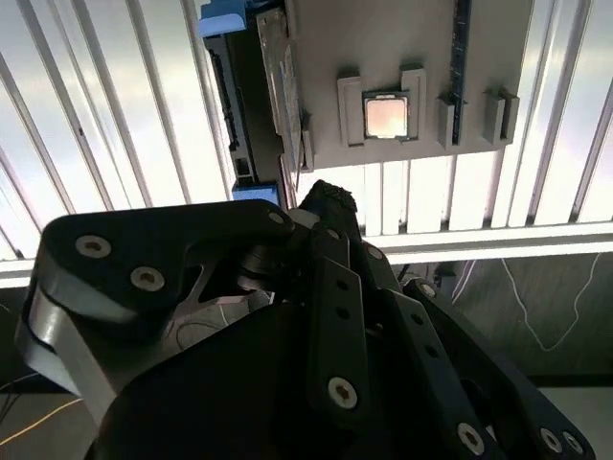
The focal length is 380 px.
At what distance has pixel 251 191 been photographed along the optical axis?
172 mm

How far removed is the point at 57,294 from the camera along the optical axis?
2.69 inches

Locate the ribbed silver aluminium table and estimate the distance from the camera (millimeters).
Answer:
(144,115), 317 millimeters

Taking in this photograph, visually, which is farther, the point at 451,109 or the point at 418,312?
the point at 451,109

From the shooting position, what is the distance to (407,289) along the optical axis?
12.2 centimetres

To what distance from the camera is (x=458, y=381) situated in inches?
3.09

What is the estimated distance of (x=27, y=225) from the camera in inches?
14.92

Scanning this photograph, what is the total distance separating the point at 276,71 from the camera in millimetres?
170

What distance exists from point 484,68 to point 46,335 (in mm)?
312

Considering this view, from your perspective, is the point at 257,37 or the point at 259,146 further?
the point at 259,146

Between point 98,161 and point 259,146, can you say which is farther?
point 98,161

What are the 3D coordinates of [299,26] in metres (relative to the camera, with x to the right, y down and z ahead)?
(-0.004, -0.144, 0.270)

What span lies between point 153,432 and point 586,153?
1.275 ft

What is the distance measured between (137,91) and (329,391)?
313 mm

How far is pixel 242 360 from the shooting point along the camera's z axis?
0.07 metres

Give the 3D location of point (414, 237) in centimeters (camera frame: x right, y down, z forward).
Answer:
(10.7, 0.9, 37.3)

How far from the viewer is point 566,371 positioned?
171.4cm

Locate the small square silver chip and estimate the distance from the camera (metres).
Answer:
(387, 117), 0.293 metres

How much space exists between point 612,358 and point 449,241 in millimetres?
1853
